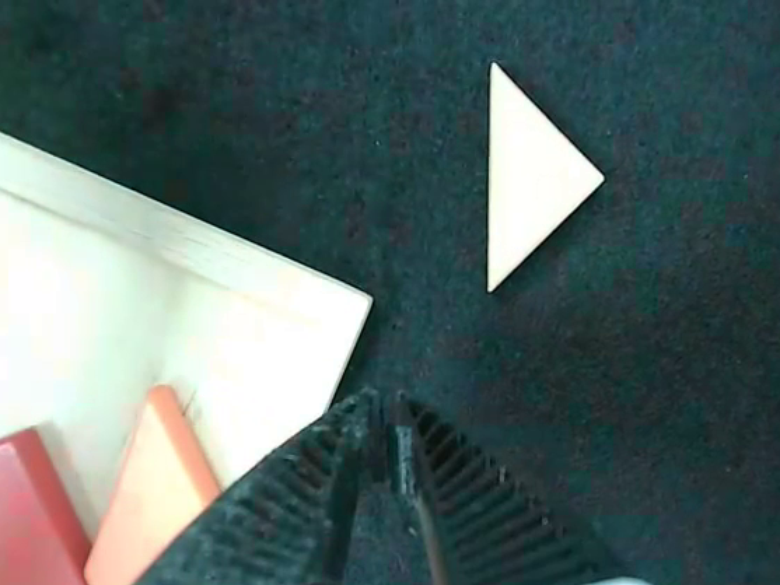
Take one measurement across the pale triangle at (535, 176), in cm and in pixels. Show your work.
Actual span ~ 2.5 cm
Edges: (487, 176), (603, 178)
Span in the image = sqrt((603 - 487)**2 + (178 - 176)**2) = 116 px
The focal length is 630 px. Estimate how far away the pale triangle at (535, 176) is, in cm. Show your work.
Distance = focal length * actual span / span in the image = 630 * 2.5 / 116 = 13.6 cm
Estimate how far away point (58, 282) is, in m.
0.15
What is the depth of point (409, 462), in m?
0.12
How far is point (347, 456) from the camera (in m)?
0.11
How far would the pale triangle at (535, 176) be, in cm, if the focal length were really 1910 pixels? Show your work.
Distance = focal length * actual span / span in the image = 1910 * 2.5 / 116 = 41.2 cm
